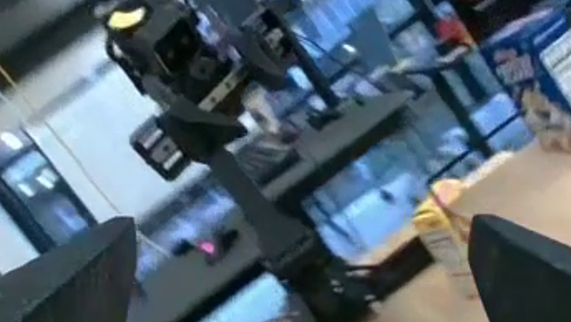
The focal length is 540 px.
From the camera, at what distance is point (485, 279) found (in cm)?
10.2

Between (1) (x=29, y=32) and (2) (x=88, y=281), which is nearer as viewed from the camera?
(2) (x=88, y=281)

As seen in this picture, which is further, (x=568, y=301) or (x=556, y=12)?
(x=556, y=12)

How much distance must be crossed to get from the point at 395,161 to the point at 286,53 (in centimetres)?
281.2

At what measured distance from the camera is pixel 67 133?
3462 mm

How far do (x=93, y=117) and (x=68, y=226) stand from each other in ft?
2.489

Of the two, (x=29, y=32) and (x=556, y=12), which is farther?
(x=29, y=32)

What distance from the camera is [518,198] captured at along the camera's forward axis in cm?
48.0

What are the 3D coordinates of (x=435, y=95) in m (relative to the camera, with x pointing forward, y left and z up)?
(3.188, -0.875, 0.387)

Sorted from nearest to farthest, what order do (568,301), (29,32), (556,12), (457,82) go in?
1. (568,301)
2. (556,12)
3. (457,82)
4. (29,32)

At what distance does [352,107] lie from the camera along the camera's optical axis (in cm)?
143.2

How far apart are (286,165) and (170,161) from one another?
2.695 feet

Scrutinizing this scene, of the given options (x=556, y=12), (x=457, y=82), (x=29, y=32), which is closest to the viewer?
(x=556, y=12)

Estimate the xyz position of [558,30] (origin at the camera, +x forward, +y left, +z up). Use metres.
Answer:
(0.443, -0.221, 0.106)

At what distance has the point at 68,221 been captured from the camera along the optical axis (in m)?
3.535

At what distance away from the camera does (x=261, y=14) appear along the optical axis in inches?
19.72

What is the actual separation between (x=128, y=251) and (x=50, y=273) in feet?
0.080

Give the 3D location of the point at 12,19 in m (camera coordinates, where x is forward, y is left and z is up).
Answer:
(3.338, 1.763, 0.917)

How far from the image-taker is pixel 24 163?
3462 mm

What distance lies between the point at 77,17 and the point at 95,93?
50.4 centimetres

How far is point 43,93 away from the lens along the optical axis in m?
3.419

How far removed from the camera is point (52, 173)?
348.5 centimetres

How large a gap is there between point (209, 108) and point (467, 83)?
270.8 centimetres
